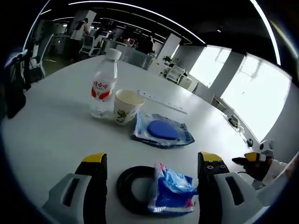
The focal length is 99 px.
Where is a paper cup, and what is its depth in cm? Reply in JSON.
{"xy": [127, 106], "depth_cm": 21.8}
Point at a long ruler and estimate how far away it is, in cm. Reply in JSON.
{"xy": [161, 101], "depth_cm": 50.2}
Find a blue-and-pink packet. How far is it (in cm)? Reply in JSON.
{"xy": [171, 190], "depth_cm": 12.6}
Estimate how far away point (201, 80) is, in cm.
332.2
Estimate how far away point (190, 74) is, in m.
3.979
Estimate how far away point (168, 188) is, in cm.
12.5
